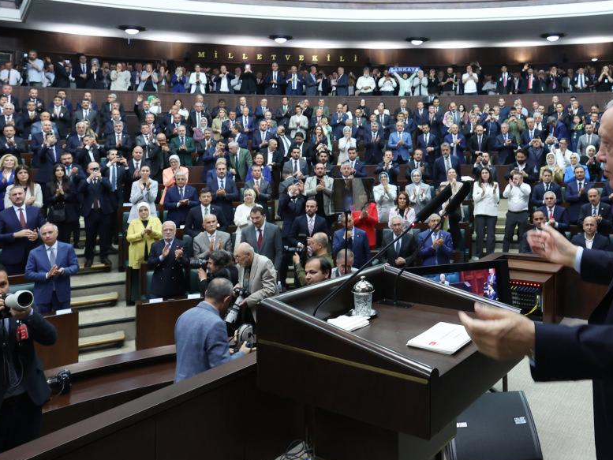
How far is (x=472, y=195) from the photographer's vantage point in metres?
7.62

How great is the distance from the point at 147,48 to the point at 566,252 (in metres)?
13.8

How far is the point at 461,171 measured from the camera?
8.89 metres

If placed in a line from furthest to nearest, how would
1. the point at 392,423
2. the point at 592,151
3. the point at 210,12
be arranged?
1. the point at 210,12
2. the point at 592,151
3. the point at 392,423

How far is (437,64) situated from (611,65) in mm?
3946

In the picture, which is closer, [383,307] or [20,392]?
[383,307]

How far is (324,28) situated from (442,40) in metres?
3.34

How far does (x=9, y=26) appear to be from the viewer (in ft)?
40.8

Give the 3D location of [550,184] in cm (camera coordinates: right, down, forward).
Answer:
(289, -55, 718)

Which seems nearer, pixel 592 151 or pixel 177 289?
pixel 177 289

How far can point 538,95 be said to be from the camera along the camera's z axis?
12.0 meters

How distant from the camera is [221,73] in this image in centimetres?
1197

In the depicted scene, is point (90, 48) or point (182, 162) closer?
point (182, 162)

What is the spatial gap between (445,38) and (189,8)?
6.31 metres

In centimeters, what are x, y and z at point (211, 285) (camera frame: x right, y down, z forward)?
(-49, 28, 305)

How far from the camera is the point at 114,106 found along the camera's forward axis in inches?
346

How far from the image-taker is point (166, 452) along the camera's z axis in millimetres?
2466

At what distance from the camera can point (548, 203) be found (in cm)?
678

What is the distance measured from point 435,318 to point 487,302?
0.55 feet

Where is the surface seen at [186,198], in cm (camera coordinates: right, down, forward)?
(-130, -35, 638)

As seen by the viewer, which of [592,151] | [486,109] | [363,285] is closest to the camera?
[363,285]

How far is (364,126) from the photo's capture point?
958cm

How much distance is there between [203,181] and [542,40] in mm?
10216
